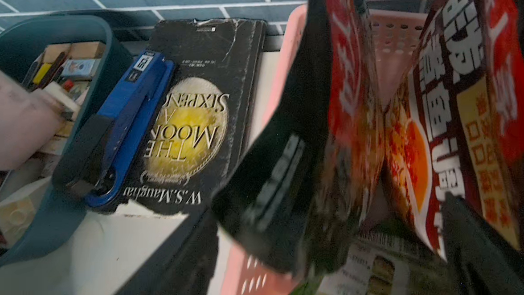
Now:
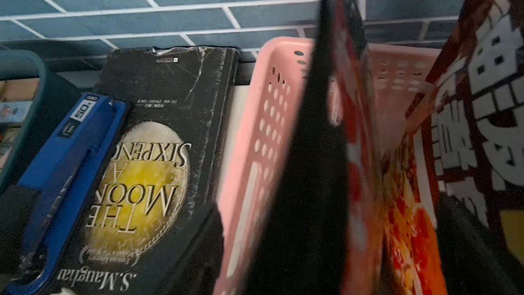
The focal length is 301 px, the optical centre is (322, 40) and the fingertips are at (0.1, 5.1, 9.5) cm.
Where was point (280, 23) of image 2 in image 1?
out of view
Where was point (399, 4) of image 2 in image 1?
out of view
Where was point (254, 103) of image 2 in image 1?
[283, 65]
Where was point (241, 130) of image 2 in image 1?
[272, 88]
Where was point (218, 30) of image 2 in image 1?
[251, 3]
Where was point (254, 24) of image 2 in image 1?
out of view
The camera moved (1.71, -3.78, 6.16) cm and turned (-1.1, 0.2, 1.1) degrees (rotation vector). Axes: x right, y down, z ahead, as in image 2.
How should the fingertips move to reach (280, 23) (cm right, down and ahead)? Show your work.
Same point in image 1: out of view, so can't triangulate
Estimated depth: about 29.8 cm
Right of the camera: about -4.2 cm
Down from the camera: about -1.5 cm
From the fingertips = (right, down, depth) - fingertips = (-4.2, -1.5, 29.8) - (0.1, 5.1, 9.5) = (-4.3, -6.6, 20.3) cm
Between the fingers? no
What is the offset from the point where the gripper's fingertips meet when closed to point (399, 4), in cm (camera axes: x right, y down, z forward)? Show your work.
Same point in image 1: out of view, so can't triangulate
Estimated depth: about 27.1 cm
Right of the camera: about 6.9 cm
Down from the camera: about -3.0 cm
From the fingertips = (right, down, depth) - fingertips = (6.9, -3.0, 27.1) - (0.1, 5.1, 9.5) = (6.8, -8.1, 17.6) cm
Between the fingers? no
